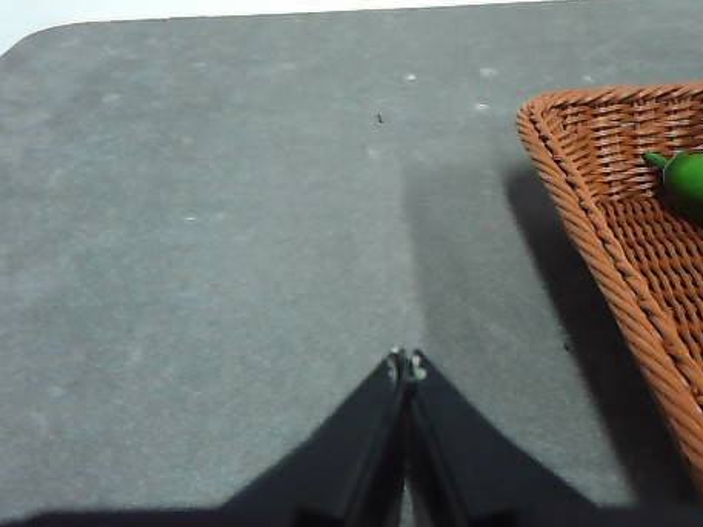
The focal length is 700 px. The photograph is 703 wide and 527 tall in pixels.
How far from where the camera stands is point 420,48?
0.623 meters

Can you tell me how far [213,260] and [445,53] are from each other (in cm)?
33.8

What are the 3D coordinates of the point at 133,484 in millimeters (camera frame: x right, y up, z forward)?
(-77, -79, 261)

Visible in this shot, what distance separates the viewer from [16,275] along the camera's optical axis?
37.2cm

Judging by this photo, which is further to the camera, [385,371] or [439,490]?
[385,371]

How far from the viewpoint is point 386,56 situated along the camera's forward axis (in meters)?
0.613

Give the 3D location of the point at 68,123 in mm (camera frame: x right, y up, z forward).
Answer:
(-205, 102, 524)

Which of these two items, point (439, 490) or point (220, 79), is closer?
point (439, 490)

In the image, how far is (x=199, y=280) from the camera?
35.8cm

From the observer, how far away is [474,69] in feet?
1.876

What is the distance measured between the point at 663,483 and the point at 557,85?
1.209ft

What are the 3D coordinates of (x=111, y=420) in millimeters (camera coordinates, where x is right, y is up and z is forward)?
(-94, -61, 287)

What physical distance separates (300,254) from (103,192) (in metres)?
0.145

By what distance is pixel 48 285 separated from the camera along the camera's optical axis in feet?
1.193

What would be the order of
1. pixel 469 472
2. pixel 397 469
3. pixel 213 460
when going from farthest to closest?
1. pixel 213 460
2. pixel 397 469
3. pixel 469 472

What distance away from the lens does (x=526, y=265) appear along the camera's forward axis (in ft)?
1.144

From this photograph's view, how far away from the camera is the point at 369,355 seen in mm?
305

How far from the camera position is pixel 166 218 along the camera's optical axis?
0.407 m

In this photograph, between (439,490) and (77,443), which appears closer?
(439,490)

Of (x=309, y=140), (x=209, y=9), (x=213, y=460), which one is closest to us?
(x=213, y=460)

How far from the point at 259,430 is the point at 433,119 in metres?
0.293

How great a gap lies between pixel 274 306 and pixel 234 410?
6.4 centimetres

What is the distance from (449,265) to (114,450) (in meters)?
0.173
